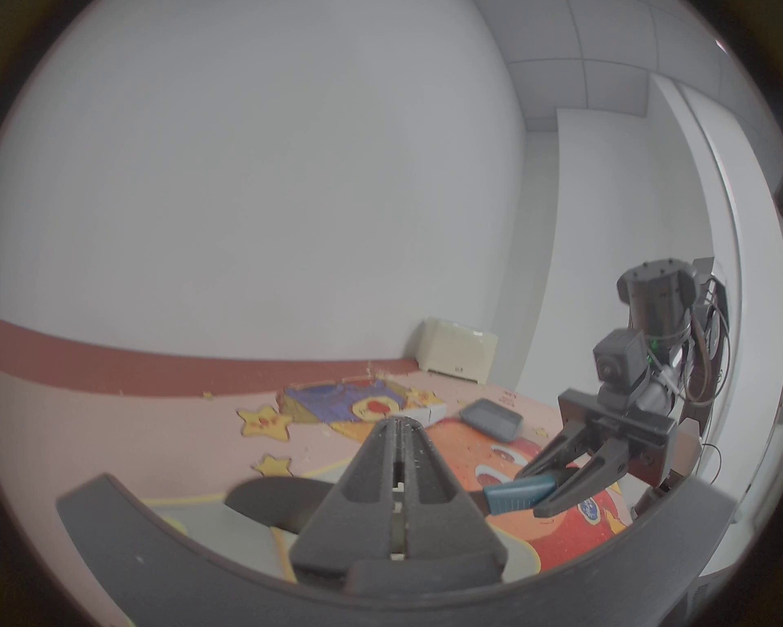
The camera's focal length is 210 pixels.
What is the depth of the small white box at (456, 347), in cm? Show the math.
Actual span ≈ 15.6 cm
Edges: (450, 375), (462, 325)
Apparent span = sqrt((462 - 450)^2 + (375 - 325)^2) = 51 px
Depth = focal length * actual span / apparent span = 210 * 15.6 / 51 = 64.2 cm
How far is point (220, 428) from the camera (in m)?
0.156
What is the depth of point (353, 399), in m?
0.332
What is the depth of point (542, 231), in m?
1.082
